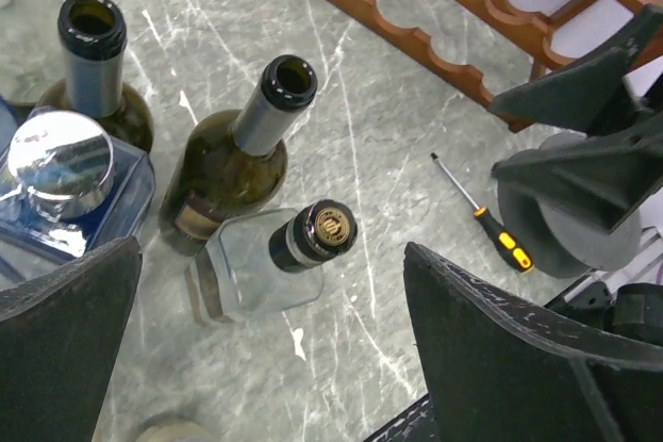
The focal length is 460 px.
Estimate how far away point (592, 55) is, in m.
0.339
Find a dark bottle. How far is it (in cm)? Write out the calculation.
Pixel: (232, 164)
Endpoints: (208, 117), (274, 195)
Apparent span = sqrt((274 - 208)^2 + (195 - 117)^2) = 102 px
Real span: about 7.0 cm
Depth = focal length * real span / apparent span = 460 * 7.0 / 102 = 31.6 cm
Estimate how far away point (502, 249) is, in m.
0.611
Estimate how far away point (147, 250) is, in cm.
46.1
